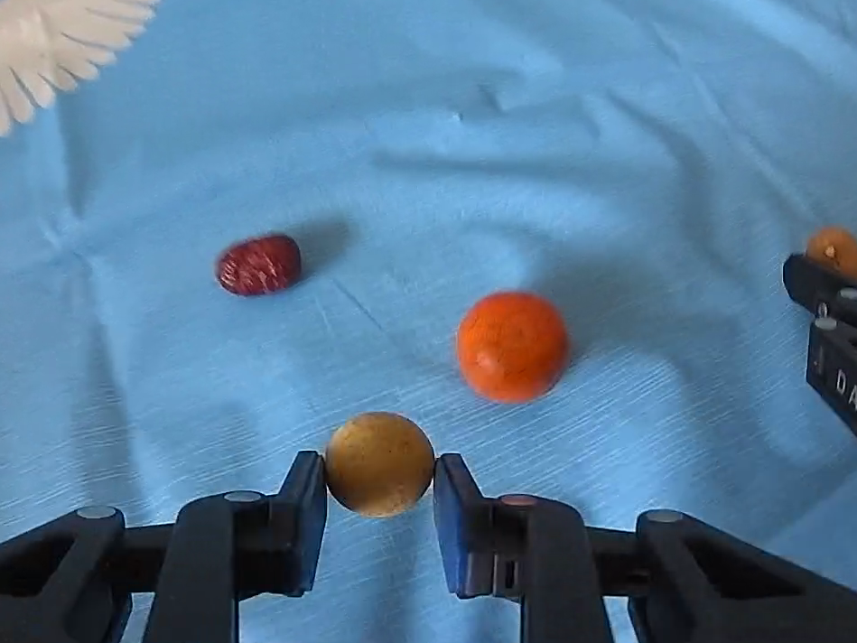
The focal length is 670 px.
**Question:** Which has the larger distance to the camera, the orange at (510, 345) or the longan at (377, 464)?
**Answer:** orange

**Question:** Let's figure out how wide the orange at (510, 345) is. Use cm. Leave out the unit.
**Answer:** 3.7

**Question:** Straight-line distance, the orange at (510, 345) to the longan at (377, 464)? Use cm. Leave out the unit.
**Answer:** 8.3

